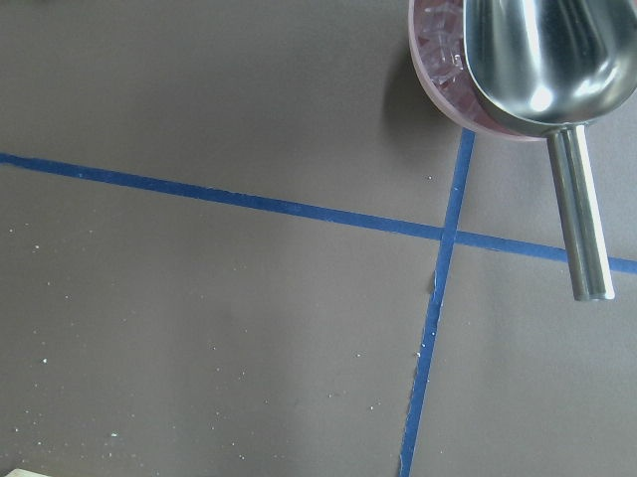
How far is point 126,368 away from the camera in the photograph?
14.23 inches

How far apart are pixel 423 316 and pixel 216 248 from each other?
0.551 ft

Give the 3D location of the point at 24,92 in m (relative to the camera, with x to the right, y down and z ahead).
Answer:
(-0.227, -0.111, 0.352)

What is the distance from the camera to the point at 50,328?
0.36m

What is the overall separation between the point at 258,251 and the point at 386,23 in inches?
7.80

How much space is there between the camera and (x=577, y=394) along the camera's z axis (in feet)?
1.17

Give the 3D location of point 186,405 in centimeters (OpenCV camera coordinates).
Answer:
(-10.5, 13.3, 36.2)

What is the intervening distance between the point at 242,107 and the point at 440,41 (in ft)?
0.49

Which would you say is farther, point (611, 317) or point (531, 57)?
point (611, 317)

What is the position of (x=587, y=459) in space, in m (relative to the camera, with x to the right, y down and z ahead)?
(0.210, 0.174, 0.358)

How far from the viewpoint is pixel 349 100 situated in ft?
1.14

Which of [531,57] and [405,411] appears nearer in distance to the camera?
[531,57]

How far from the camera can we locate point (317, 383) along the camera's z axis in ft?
1.18

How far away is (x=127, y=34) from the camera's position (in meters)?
0.35

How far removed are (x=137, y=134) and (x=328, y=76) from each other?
0.15 m

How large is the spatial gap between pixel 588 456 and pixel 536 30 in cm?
31.8

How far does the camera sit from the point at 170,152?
0.35 metres

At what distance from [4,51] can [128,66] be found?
98 mm

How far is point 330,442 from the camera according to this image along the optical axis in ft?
1.19

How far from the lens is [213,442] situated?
36.3 centimetres

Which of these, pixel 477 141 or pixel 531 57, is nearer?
pixel 531 57
